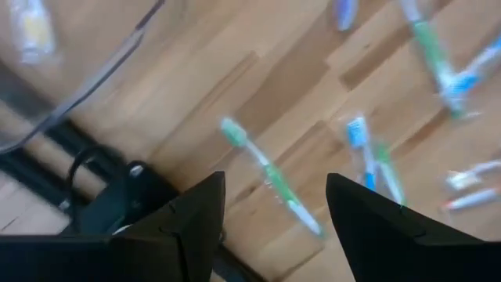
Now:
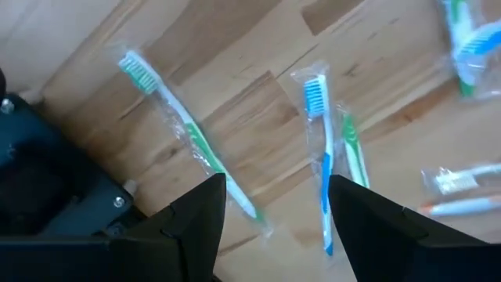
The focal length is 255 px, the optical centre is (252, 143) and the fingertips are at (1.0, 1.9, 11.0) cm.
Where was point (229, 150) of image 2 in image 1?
[296, 180]
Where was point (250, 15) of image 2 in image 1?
[306, 84]
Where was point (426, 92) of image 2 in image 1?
[429, 119]
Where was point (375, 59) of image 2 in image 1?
[391, 101]
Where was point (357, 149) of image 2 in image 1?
[390, 166]
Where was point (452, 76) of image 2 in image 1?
[444, 107]
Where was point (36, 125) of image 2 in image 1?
[153, 182]
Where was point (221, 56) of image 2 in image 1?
[288, 113]
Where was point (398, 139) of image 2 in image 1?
[417, 154]
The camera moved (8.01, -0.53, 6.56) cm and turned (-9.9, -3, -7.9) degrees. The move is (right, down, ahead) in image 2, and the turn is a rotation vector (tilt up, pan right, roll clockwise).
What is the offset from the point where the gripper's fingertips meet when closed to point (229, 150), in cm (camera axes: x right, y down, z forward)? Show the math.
Match in image 1: (296, 180)
Lens distortion: small
Without the rotation = (296, 180) rotated by (9.9, 3, 7.9) degrees = (307, 143)
Shift in x = 307 - 229 = 78 px
Pixels from centre = 307 - 252 = 55 px
Depth = (focal length × move right - pixels from centre × move ahead) / shift = (255 × 8.01 - 55 × 6.56) / 78 = (2042.55 - 360.8) / 78 = 1681.75 / 78 = 21.6 cm
Right of the camera = (x - centre x) × depth / focal length = (229 - 252) × 21.6 / 255 = -1.9 cm
Down from the camera = (y - centre y) × depth / focal length = (150 - 143) × 21.6 / 255 = 0.6 cm
Offset = (right, down, depth) - fingertips = (-1.9, 0.6, 21.6) - (1.0, 1.9, 11.0) = (-2.9, -1.3, 10.6) cm
Is that point where the fingertips would close? no
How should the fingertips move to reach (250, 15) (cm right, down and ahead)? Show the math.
Match in image 1: (306, 84)
Lens distortion: small
Without the rotation = (306, 84) rotated by (9.9, 3, 7.9) degrees = (335, 44)
Shift in x = 335 - 250 = 85 px
Pixels from centre = 335 - 252 = 83 px
Depth = (focal length × move right - pixels from centre × move ahead) / shift = (255 × 8.01 - 83 × 6.56) / 85 = (2042.55 - 544.48) / 85 = 1498.07 / 85 = 17.6 cm
Right of the camera = (x - centre x) × depth / focal length = (250 - 252) × 17.6 / 255 = -0.1 cm
Down from the camera = (y - centre y) × depth / focal length = (15 - 143) × 17.6 / 255 = -8.8 cm
Offset = (right, down, depth) - fingertips = (-0.1, -8.8, 17.6) - (1.0, 1.9, 11.0) = (-1.1, -10.7, 6.6) cm
Is that point where the fingertips would close? no
